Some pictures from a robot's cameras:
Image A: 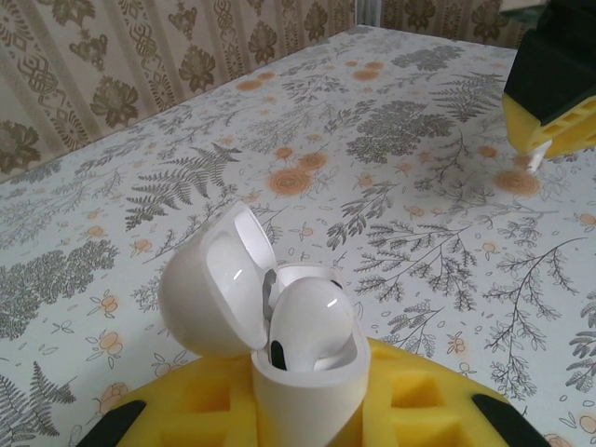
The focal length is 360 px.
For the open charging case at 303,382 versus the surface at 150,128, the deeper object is the surface at 150,128.
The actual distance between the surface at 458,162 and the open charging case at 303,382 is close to 36.9 centimeters.
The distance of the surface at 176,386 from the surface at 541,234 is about 31.7 centimeters.
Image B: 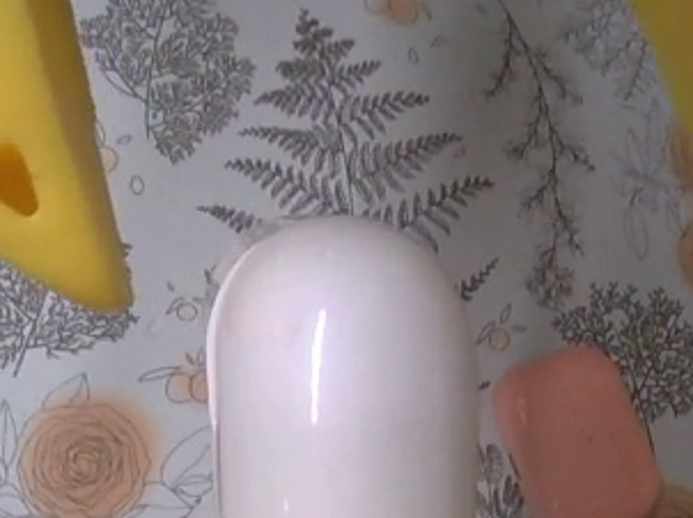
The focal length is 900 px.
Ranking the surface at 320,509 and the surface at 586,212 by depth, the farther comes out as the surface at 586,212.
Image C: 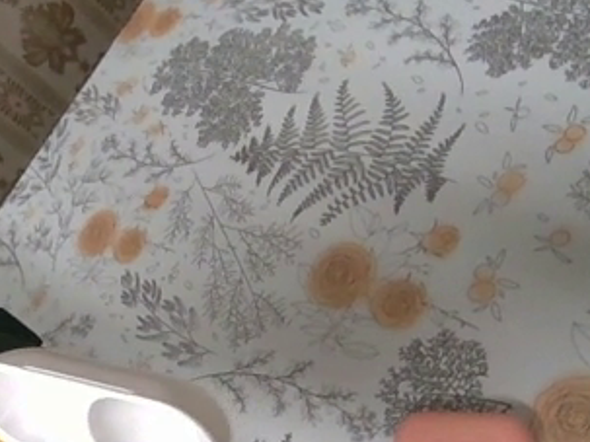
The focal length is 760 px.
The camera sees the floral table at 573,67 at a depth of 42.3 centimeters.
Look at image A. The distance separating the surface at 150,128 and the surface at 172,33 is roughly 15.8 centimeters.
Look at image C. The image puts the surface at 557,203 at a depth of 38.6 centimeters.
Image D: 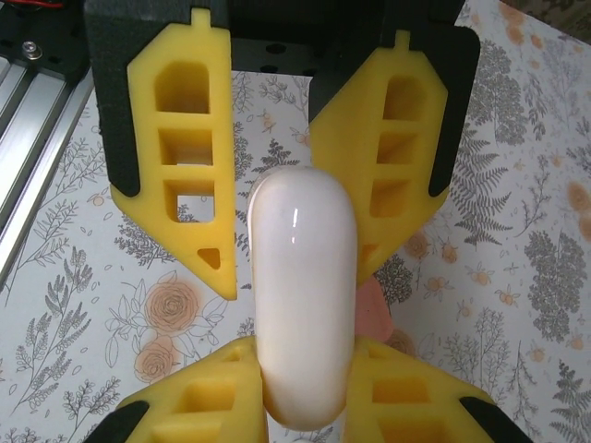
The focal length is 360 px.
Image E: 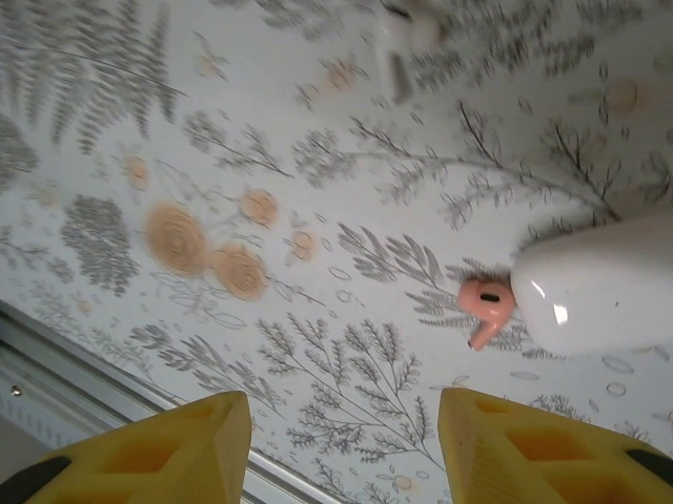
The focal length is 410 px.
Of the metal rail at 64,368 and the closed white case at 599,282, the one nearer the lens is the closed white case.
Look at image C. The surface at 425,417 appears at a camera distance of 34.0 centimeters.
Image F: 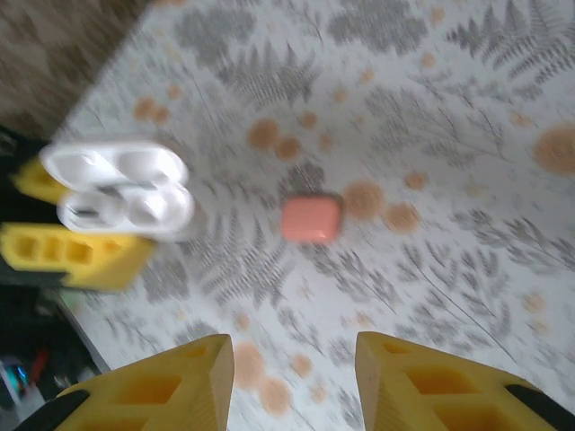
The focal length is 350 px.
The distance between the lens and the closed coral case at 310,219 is 33.3 centimeters.
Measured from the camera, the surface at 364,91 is 37.8 centimeters away.
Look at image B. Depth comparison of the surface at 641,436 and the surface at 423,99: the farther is the surface at 423,99.
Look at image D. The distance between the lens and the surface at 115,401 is 6.4 centimeters.
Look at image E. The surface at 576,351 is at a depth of 14.5 centimeters.
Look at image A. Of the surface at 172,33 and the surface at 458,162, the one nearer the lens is the surface at 458,162.
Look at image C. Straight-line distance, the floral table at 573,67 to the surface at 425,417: 20.3 centimeters.
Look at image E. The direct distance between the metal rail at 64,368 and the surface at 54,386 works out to 2.8 centimeters.
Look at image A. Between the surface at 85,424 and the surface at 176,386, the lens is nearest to the surface at 176,386.
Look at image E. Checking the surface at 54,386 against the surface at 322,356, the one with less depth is the surface at 322,356.
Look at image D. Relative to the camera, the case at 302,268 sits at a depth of 7.1 centimeters.
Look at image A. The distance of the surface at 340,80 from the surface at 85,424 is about 51.5 centimeters.
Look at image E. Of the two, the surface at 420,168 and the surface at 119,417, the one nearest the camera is the surface at 420,168.
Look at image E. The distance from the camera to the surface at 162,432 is 7.2 centimeters.
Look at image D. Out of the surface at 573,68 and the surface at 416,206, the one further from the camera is the surface at 573,68.
